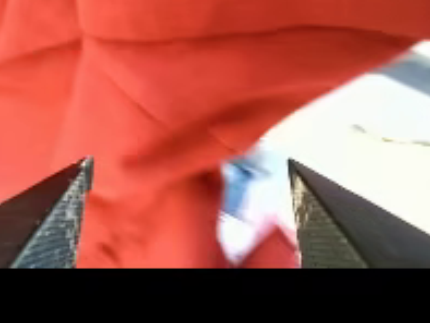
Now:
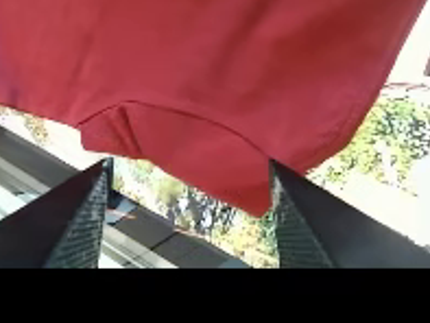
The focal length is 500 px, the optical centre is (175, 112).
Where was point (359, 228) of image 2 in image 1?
on the gripper
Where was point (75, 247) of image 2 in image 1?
on the gripper
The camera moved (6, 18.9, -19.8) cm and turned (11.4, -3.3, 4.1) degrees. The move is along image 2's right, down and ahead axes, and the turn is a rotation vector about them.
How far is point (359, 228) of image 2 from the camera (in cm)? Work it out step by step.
Match in image 1: it moves with the camera, so can't triangulate
Depth by eye ≈ 11.5 cm
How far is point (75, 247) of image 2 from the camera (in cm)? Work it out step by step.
Match in image 1: it moves with the camera, so can't triangulate
Depth by eye ≈ 13.1 cm
